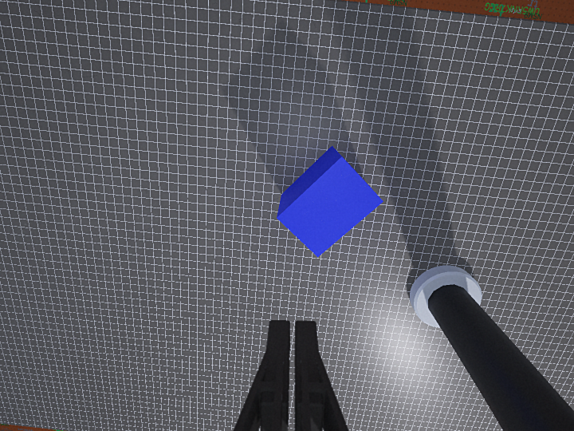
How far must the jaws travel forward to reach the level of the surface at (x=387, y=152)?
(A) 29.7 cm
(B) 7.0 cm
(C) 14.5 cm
A
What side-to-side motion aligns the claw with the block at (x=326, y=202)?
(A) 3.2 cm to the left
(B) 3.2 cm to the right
B
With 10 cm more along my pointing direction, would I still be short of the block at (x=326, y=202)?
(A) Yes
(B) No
A
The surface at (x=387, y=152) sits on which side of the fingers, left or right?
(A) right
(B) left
A
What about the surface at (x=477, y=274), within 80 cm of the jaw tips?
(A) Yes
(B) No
A
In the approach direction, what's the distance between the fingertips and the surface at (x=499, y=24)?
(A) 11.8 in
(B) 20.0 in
A
